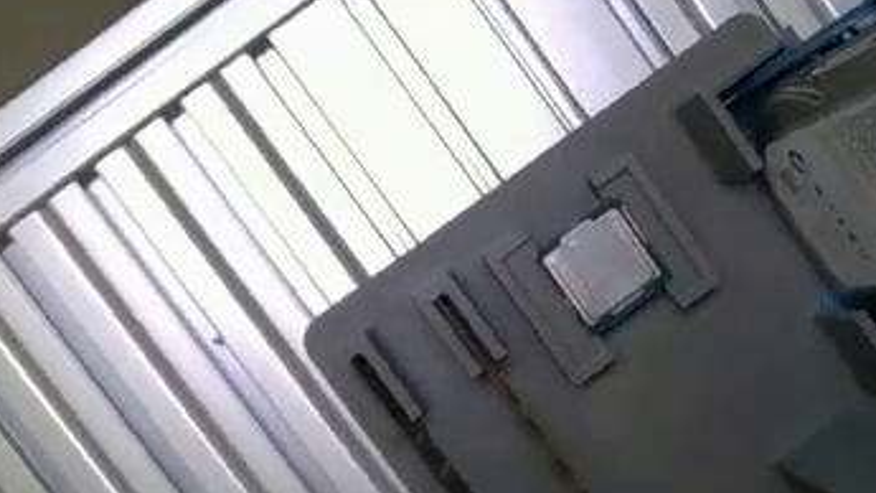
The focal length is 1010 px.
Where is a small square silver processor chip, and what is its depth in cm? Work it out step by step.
Location: (603, 263)
Edges: (575, 226), (630, 305)
Size in the image = sqrt((630 - 575)^2 + (305 - 226)^2) = 96 px
Real size ≈ 3.4 cm
Distance = focal length * real size / size in the image = 1010 * 3.4 / 96 = 35.8 cm
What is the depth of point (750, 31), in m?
0.367
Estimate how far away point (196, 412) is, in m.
0.375
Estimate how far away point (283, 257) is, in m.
0.372
